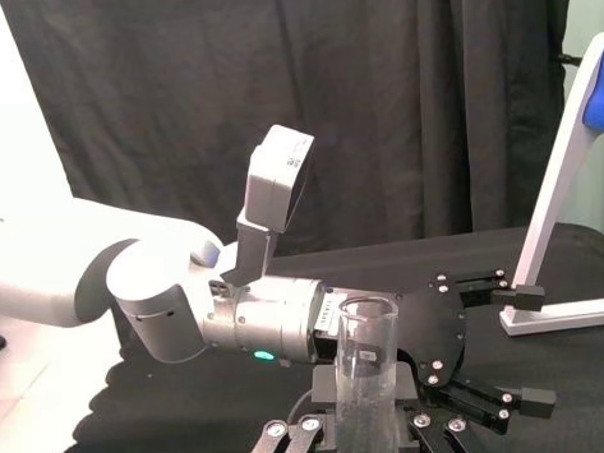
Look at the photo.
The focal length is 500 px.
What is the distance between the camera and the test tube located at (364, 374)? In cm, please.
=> Approximately 14.4 cm
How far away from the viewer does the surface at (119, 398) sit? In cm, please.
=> Approximately 49.5 cm
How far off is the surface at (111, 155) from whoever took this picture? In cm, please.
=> Approximately 123.7 cm
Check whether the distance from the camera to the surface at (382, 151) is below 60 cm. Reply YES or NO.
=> NO
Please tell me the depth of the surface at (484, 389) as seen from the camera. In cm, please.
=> Approximately 28.5 cm
